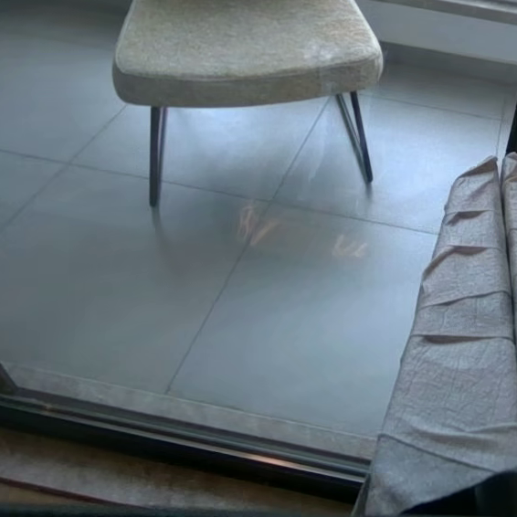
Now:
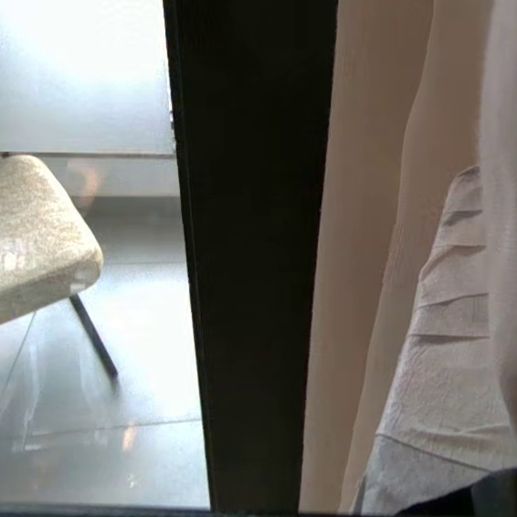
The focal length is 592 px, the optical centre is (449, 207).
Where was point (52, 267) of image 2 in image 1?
[345, 58]
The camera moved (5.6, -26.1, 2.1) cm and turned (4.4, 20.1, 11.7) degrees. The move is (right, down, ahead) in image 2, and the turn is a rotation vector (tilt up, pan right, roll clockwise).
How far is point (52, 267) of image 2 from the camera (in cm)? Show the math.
Same point in image 1: (345, 58)
Lens distortion: small
Without the rotation = (345, 58) rotated by (-4.4, -20.1, -11.7) degrees = (83, 138)
Disparity in y = 138 − 267 = -129 px
Pixels from centre = 138 − 207 = -69 px
Depth = (focal length × move down − pixels from centre × move ahead) ÷ disparity = (592 × (-26.1) − (-69) × 2.1) ÷ (-129) = (-15451.2 − (-144.9)) ÷ (-129) = -15306.3 ÷ (-129) = 118.7 cm
